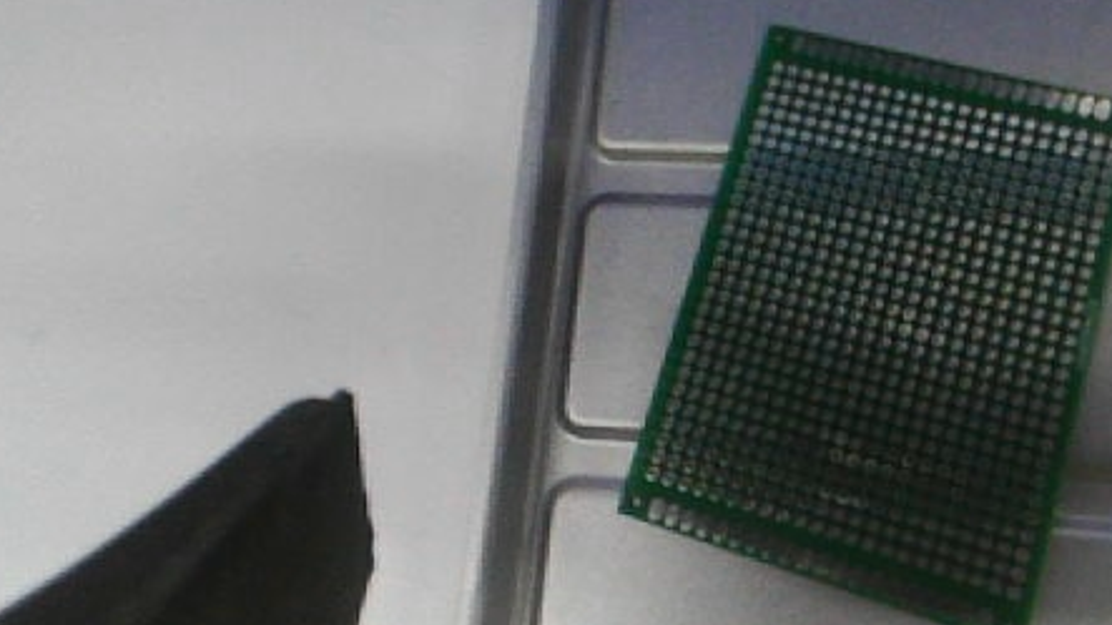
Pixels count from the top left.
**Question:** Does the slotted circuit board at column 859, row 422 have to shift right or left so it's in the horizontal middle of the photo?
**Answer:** left

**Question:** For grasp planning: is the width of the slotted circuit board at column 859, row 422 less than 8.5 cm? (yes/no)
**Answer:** yes

